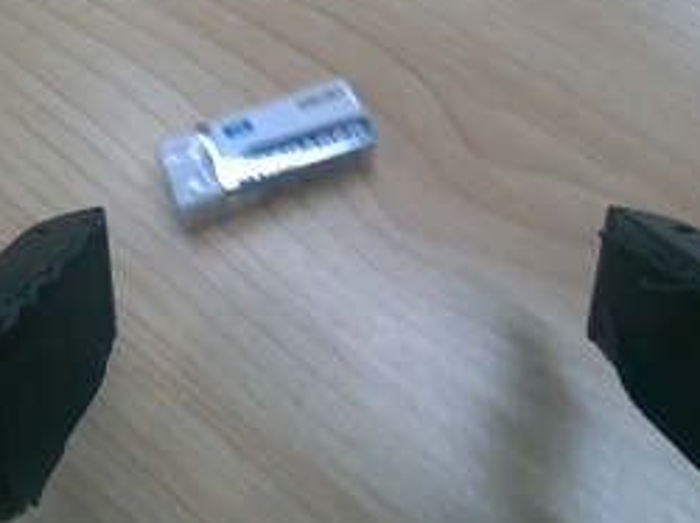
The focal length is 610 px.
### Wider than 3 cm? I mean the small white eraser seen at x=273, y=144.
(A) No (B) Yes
(A) No

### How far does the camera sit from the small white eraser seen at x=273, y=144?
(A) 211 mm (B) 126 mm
(B) 126 mm

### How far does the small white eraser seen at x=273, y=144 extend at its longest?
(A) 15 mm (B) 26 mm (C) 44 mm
(C) 44 mm

